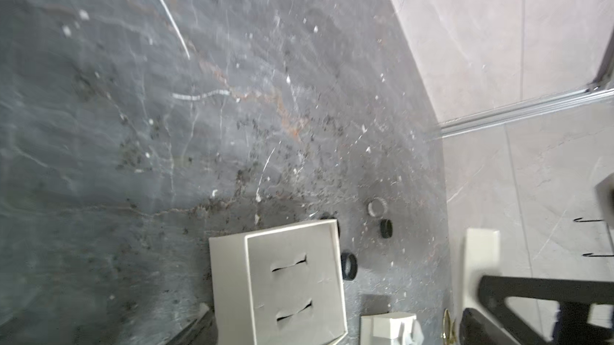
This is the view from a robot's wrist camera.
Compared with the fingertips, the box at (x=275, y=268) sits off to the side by 34mm left.
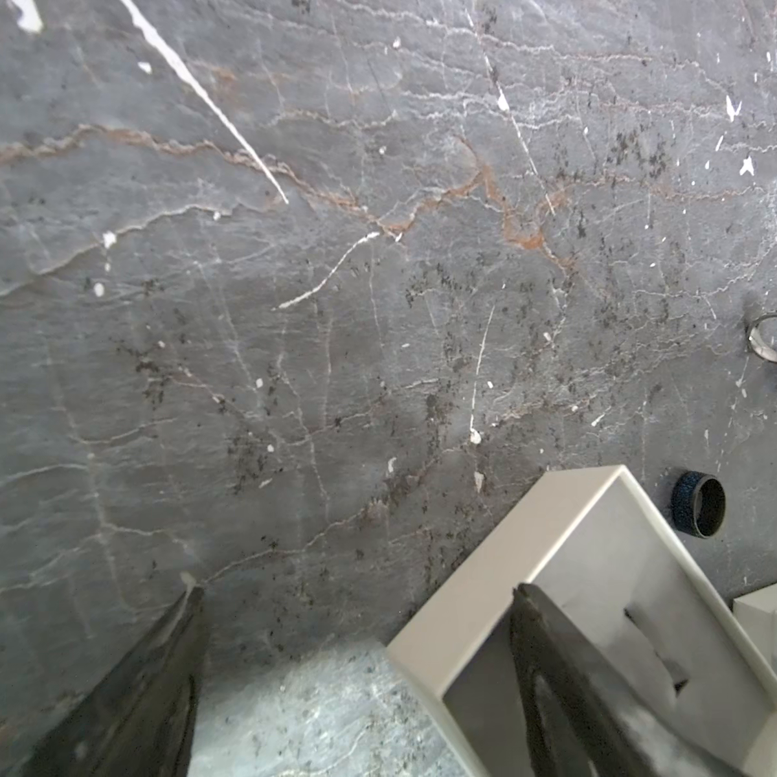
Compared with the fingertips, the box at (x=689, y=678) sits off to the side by 87mm right.
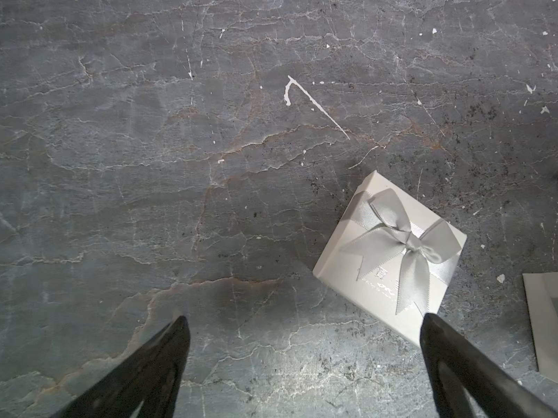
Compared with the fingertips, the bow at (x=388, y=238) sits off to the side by 51mm right.
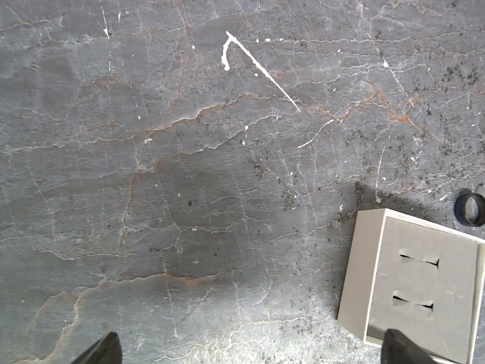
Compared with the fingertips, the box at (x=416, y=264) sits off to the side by 101mm right.
